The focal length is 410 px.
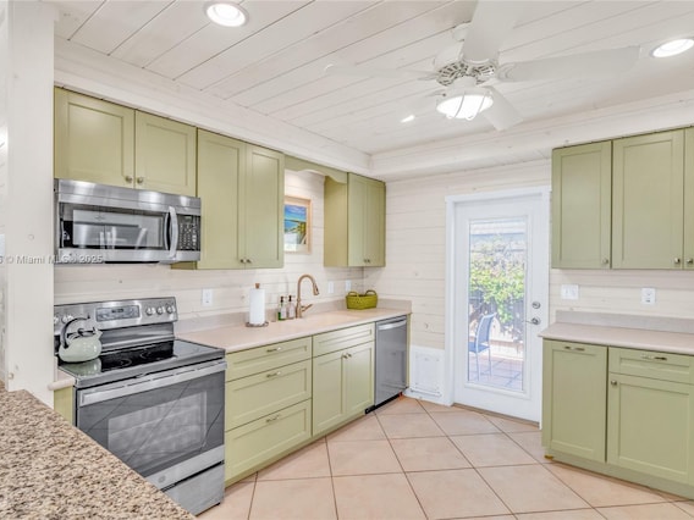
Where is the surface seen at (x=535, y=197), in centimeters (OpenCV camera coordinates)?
(165, -55, 363)

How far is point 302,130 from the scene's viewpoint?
11.0ft

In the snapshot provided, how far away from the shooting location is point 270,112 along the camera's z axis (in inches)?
117

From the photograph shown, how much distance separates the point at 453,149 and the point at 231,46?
216 centimetres

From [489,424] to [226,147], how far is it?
3.13m

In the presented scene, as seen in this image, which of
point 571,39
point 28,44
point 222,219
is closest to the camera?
point 28,44

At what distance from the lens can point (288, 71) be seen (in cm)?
233

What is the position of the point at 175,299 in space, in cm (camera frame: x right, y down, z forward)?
(-117, 27, 276)

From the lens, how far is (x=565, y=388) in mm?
2919

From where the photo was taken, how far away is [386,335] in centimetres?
393

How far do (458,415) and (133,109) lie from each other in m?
3.53

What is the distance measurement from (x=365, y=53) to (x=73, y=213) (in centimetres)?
165

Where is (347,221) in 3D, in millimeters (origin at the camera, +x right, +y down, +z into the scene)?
(4, -373, 3978)

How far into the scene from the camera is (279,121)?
10.3ft

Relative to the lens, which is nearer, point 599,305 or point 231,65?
point 231,65

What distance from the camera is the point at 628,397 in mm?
2695

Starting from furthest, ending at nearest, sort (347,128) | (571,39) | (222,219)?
(347,128) → (222,219) → (571,39)

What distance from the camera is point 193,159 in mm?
2627

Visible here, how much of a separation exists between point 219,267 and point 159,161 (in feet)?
2.53

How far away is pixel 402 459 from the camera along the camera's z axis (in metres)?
2.96

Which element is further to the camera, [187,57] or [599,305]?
[599,305]

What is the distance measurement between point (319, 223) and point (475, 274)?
1.60 metres
